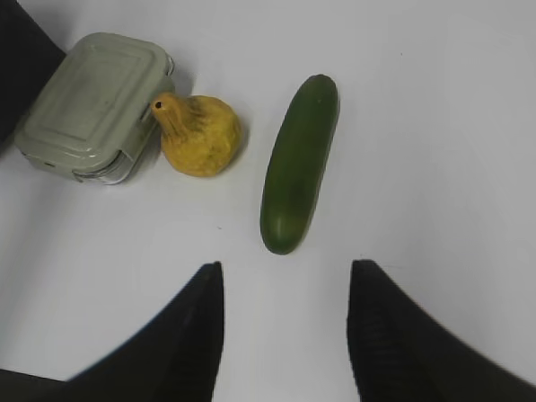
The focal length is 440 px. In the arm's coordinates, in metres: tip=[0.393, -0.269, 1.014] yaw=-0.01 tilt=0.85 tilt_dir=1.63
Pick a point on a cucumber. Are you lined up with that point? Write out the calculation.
Cucumber: pixel (299, 162)
Where the gripper would land if lowered straight down: (301, 359)
Error right in the image ≈ 0.002 m
Error up in the image ≈ 0.151 m
Image right, in the arm's axes = (cos(yaw), sin(yaw)) = (cos(-0.01), sin(-0.01)) = (1.000, -0.010)
Image up, in the arm's axes = (-sin(yaw), cos(yaw)) = (0.010, 1.000)
Move = error right · image right + error up · image up = 0.002 · (1.000, -0.010) + 0.151 · (0.010, 1.000) = (0.004, 0.151) m
Target = tip + move = (0.393, -0.269) + (0.004, 0.151) = (0.397, -0.118) m
Length of the move = √(0.004² + 0.151²) = 0.151 m
Lined up (within 0.02 m)? 0.151 ≥ 0.02, so no
